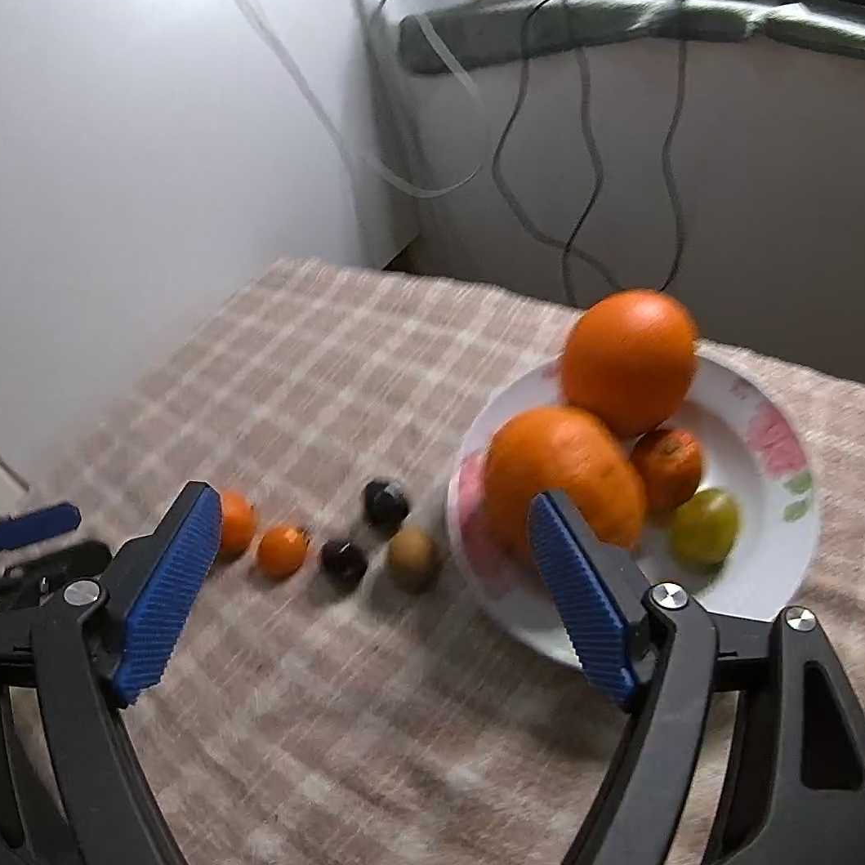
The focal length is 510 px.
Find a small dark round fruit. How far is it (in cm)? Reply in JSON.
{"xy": [383, 496], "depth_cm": 24.6}
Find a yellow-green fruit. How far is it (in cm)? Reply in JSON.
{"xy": [705, 525], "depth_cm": 16.8}
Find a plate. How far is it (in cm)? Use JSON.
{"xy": [755, 456], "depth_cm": 18.9}
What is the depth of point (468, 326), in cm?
35.3
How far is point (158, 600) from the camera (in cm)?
7.6
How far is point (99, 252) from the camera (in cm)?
39.2
